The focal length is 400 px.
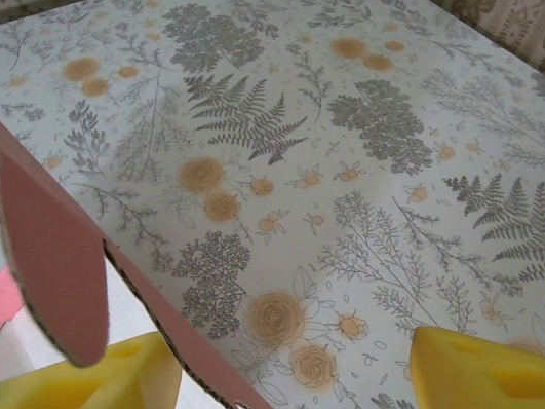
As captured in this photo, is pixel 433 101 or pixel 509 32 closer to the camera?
pixel 433 101

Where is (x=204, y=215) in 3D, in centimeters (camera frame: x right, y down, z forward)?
(-5.6, 0.9, 33.9)

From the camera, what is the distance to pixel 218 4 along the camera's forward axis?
0.521m

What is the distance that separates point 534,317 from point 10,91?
534mm

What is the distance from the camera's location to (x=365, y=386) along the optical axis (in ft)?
0.854

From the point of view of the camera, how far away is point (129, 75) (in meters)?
0.445

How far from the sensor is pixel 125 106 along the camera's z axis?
418mm

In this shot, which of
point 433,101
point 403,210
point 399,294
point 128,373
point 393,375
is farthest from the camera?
point 433,101

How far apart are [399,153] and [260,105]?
0.149 meters

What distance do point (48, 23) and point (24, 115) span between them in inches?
6.61

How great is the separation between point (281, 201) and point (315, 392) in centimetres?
15.1

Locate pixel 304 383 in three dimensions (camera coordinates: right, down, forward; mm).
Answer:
(21, 117, 263)

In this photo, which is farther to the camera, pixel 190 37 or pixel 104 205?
pixel 190 37

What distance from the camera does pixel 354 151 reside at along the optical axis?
372mm

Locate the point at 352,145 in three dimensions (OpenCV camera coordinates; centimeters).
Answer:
(7.6, -5.6, 37.7)

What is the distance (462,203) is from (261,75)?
247 mm

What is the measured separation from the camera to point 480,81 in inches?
16.56

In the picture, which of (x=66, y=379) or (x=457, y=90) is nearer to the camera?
(x=66, y=379)

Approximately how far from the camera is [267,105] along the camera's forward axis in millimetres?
411

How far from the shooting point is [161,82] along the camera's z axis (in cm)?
43.6

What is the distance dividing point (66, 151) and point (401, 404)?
355 mm

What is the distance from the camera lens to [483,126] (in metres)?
0.384

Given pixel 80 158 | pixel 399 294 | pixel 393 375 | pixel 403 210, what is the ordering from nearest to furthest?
1. pixel 393 375
2. pixel 399 294
3. pixel 403 210
4. pixel 80 158
